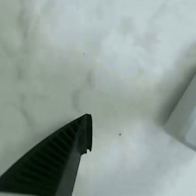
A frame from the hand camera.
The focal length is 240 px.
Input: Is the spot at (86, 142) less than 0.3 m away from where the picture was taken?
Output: Yes
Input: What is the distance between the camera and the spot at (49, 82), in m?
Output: Depth: 0.13 m.
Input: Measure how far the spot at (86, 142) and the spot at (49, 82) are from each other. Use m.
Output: Just about 0.04 m.
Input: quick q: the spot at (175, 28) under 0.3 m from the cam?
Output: Yes
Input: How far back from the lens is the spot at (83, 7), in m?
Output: Depth: 0.13 m.
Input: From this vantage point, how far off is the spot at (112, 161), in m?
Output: Its depth is about 0.14 m.
